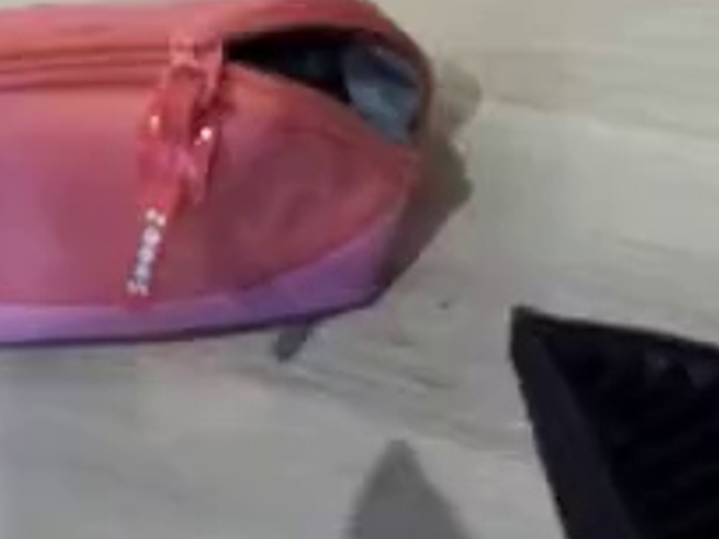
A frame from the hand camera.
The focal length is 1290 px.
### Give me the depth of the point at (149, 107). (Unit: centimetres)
28.4 centimetres.

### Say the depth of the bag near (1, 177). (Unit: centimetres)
31.3 centimetres.

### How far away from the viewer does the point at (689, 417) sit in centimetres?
15.6 centimetres.

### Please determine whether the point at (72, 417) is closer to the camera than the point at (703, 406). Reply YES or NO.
NO.

